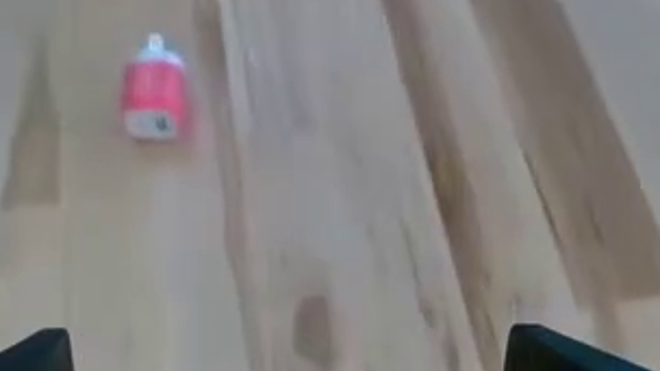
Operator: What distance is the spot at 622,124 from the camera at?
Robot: about 13.7 in
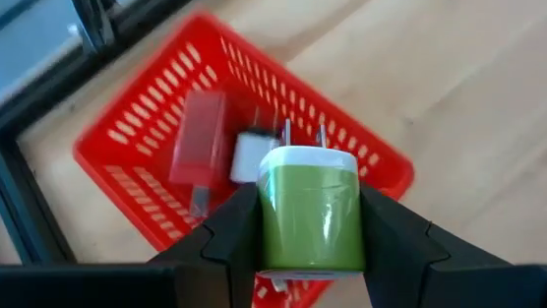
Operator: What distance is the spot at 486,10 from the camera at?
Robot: about 8.5 in
